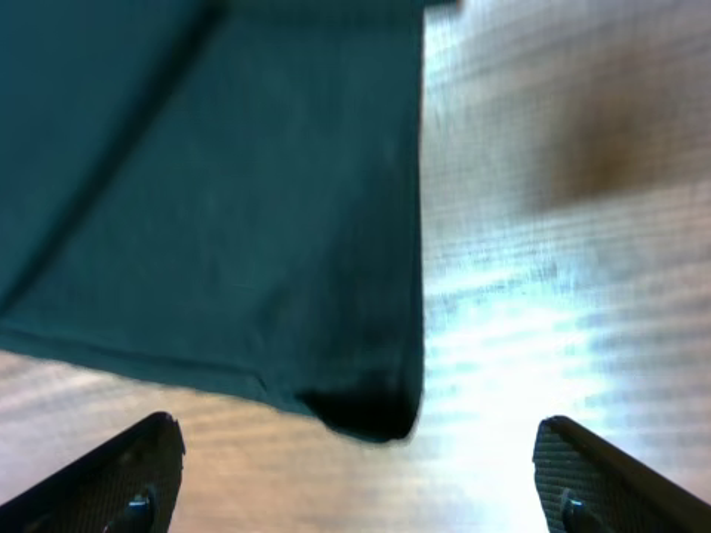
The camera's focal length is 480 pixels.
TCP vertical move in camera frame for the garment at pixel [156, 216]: Up
